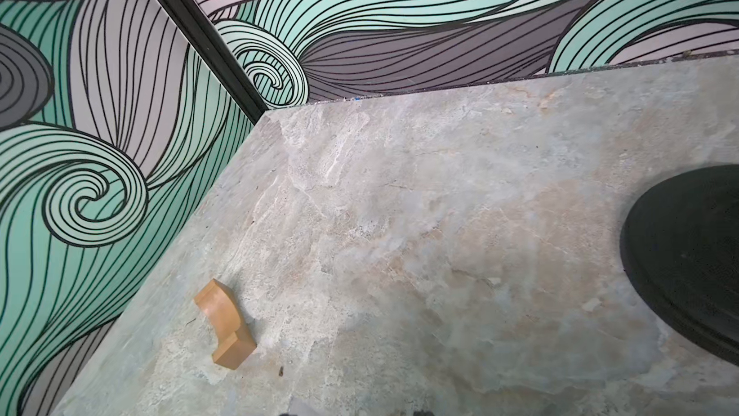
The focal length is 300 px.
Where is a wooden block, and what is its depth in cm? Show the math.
Location: (215, 298)
Endpoints: (205, 286), (240, 364)
Size in the image = √((240 - 205)² + (364 - 286)²) = 85 px
Physical size ≈ 7.5 cm
Depth = focal length · physical size / size in the image = 300 · 7.5 / 85 = 26.5 cm
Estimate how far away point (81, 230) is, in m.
0.347
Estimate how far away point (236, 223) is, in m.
0.322
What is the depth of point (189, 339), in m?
0.268
